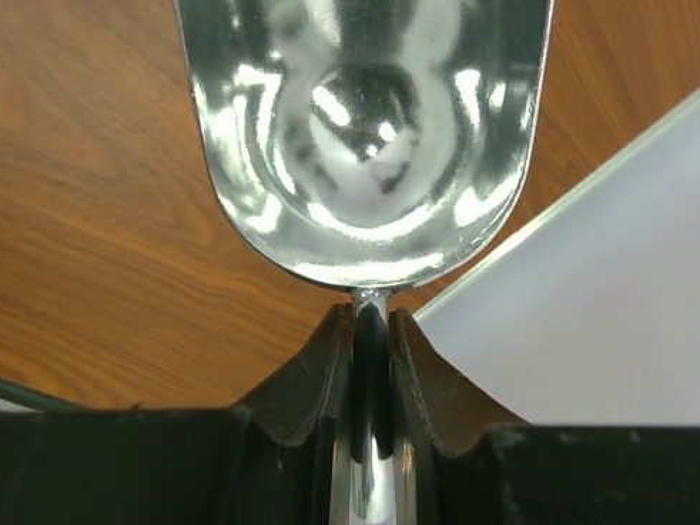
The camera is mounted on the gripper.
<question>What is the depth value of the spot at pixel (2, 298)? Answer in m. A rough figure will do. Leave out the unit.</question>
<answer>0.36</answer>
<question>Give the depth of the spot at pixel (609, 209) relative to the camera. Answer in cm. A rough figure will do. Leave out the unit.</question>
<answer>51</answer>
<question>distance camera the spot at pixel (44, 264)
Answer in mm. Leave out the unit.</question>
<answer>356</answer>
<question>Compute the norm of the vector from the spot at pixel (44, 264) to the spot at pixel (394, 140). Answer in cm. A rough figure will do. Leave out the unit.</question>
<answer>32</answer>
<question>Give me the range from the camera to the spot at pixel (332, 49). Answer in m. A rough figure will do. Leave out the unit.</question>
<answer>0.09</answer>
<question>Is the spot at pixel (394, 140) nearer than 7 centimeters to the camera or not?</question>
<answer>no</answer>
